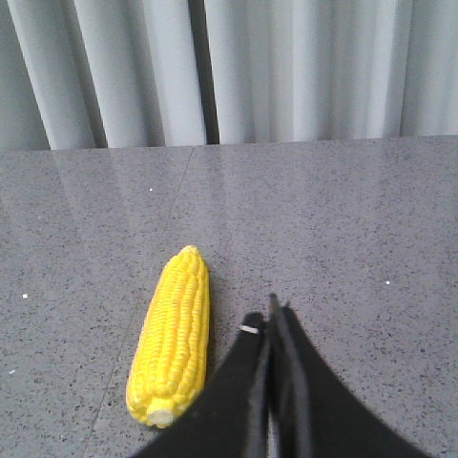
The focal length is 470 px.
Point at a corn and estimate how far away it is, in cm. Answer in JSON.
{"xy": [169, 363], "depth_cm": 30.4}
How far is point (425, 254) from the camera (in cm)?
46.2
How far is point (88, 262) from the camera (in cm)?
47.6
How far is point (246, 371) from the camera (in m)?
0.085
